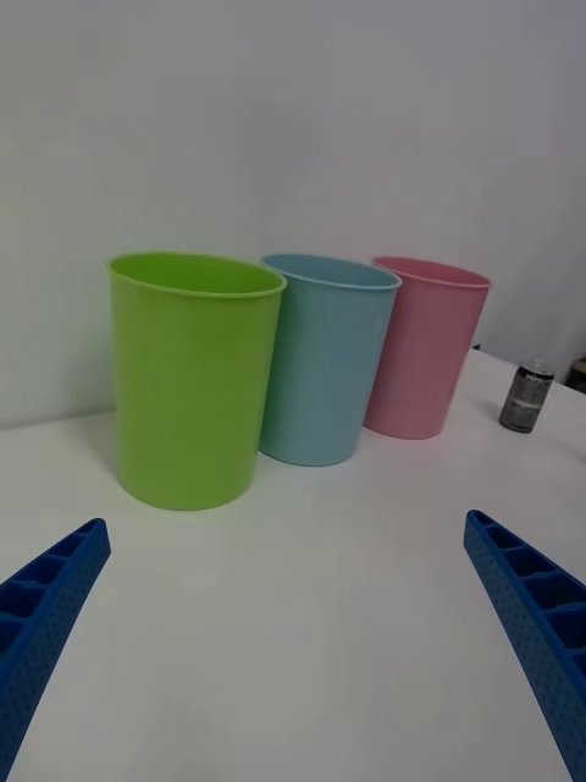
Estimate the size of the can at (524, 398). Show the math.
Real size ≈ 10.6 cm
Opposite edges: (512, 429), (540, 362)
Apparent size = sqrt((540 - 512)^2 + (429 - 362)^2) = 73 px
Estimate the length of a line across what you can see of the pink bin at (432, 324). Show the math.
Real size ≈ 25.3 cm
Opposite edges: (423, 437), (432, 262)
Apparent size = sqrt((432 - 423)^2 + (437 - 262)^2) = 175 px
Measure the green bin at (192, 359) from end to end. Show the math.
Real size ≈ 25.5 cm
Opposite edges: (197, 255), (197, 508)
Apparent size = 508 - 255 = 253 px
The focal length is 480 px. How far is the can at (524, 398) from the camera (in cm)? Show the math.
Distance = focal length * real size / apparent size = 480 * 10.6 / 73 = 69.7 cm
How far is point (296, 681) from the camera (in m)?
0.316
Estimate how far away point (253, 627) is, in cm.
34.9
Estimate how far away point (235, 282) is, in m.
0.500
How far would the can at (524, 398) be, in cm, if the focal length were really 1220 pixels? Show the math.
Distance = focal length * real size / apparent size = 1220 * 10.6 / 73 = 177.2 cm
